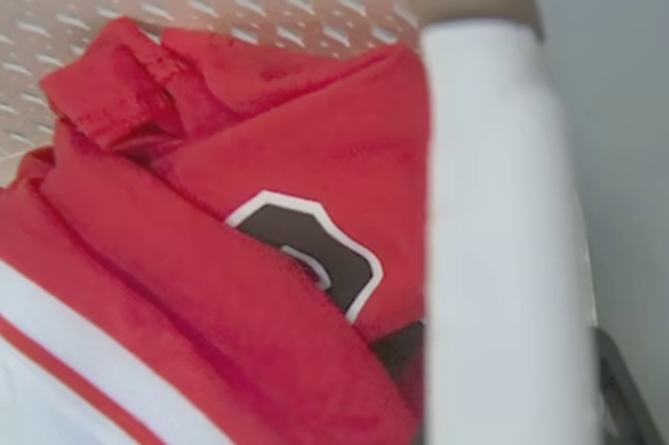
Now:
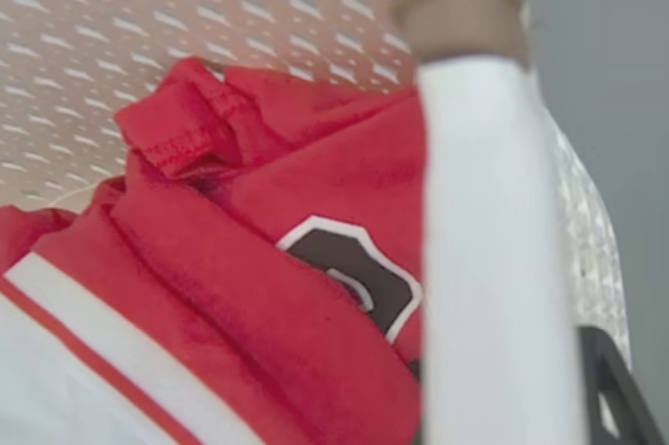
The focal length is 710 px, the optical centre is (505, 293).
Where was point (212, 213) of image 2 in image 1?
moved
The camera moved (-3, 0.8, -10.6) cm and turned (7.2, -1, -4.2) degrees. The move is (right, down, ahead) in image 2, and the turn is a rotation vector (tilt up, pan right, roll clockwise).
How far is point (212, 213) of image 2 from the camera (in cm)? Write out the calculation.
Match in image 1: it moved, so can't triangulate
Depth by eye ≈ 18.4 cm
